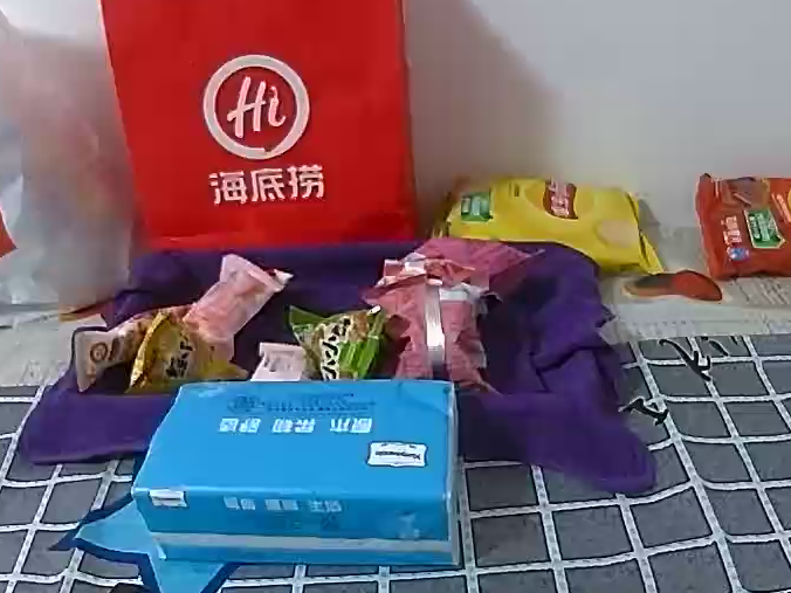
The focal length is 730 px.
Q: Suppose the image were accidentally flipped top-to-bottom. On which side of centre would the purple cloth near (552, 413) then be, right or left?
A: Right.
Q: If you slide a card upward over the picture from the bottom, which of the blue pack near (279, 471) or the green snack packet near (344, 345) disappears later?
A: The green snack packet.
